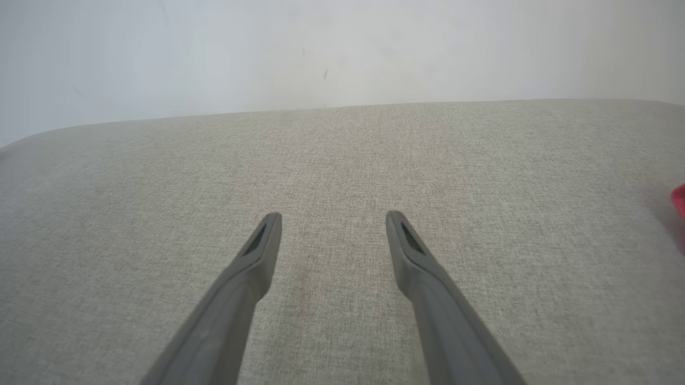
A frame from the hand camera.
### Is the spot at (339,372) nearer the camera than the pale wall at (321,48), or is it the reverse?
The spot at (339,372).

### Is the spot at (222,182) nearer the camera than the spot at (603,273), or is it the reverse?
The spot at (603,273).

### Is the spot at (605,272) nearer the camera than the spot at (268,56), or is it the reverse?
The spot at (605,272).

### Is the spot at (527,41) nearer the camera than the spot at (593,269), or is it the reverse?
The spot at (593,269).

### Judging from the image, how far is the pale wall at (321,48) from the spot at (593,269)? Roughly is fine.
18 inches.

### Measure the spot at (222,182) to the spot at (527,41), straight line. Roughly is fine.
18 inches.

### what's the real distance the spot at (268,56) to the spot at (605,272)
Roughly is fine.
20 inches.

